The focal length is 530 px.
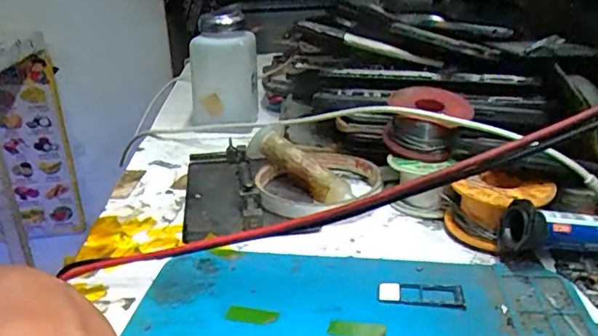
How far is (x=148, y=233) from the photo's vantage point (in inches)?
12.15

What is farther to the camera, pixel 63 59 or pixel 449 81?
pixel 63 59

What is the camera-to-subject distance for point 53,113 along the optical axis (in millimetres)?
1462

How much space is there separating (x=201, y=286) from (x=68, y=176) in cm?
138.3

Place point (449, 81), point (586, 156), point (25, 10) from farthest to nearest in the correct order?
point (25, 10), point (449, 81), point (586, 156)

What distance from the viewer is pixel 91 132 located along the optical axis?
1.490 m

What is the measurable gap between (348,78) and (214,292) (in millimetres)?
215

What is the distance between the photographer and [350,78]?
0.405 metres

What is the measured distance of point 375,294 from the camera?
0.819 ft

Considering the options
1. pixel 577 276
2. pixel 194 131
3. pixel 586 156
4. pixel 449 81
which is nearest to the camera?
pixel 577 276

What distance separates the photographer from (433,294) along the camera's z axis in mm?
246

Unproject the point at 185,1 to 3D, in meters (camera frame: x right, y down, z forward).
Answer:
(-0.305, -0.448, 1.424)

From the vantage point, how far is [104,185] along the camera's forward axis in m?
1.512

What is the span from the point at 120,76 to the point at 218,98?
109.7 centimetres

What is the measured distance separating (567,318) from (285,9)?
252.0cm

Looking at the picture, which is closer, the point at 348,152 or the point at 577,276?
the point at 577,276

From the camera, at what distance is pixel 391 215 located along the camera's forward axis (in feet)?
1.042

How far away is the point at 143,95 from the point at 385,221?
4.197ft

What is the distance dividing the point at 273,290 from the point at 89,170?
4.510ft

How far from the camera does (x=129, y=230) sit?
12.28 inches

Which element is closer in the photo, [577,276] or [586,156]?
[577,276]

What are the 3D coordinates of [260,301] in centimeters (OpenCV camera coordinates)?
(-1.8, 6.2, 24.6)

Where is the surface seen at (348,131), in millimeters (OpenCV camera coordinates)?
(34, -26, 373)
